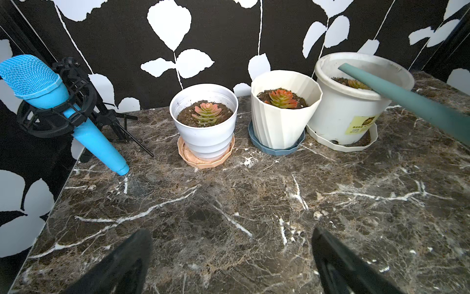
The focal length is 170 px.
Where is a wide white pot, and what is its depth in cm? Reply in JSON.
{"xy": [279, 125], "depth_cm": 31.3}
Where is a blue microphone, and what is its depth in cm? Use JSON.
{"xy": [36, 84], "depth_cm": 20.1}
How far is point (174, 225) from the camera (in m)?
0.292
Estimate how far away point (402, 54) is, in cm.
57.6
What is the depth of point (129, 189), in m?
0.340
